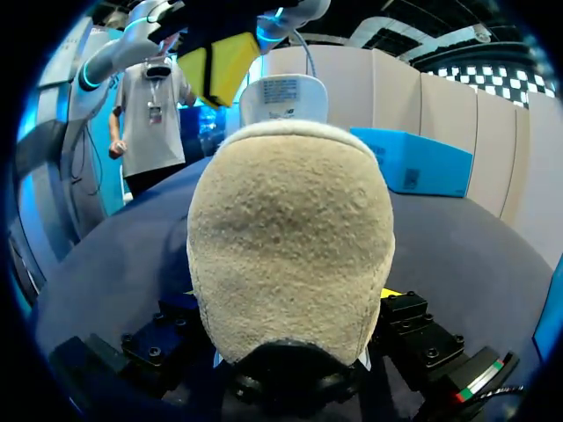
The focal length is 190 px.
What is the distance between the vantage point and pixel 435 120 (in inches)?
60.03

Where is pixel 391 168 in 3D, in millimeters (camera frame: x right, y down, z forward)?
(233, -115, 392)

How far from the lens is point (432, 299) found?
12.2 centimetres

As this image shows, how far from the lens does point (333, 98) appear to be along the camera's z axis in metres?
1.561

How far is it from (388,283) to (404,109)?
87.35 inches

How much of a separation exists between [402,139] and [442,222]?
197 millimetres

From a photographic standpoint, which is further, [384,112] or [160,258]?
[384,112]

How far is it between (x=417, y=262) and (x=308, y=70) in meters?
2.028

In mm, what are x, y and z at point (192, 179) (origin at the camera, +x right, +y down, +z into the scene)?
(-284, -102, 456)

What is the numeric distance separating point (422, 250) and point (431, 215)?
135 mm

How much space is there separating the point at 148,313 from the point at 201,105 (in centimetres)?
212.1

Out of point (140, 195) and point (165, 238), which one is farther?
point (140, 195)

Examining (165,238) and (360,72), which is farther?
(360,72)

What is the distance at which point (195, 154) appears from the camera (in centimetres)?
178.6

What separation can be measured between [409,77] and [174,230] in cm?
250.1

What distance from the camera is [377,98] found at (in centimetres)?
145.6

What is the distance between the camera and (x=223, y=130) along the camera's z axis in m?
1.933

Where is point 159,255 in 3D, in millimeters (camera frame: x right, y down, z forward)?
(-157, 46, 172)

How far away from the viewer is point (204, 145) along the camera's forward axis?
1881 mm

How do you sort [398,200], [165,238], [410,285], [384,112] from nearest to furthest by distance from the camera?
[410,285] → [165,238] → [398,200] → [384,112]

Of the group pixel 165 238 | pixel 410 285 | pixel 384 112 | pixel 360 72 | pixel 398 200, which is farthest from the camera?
pixel 384 112

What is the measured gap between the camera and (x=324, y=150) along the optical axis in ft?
0.168

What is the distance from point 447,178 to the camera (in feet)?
1.185
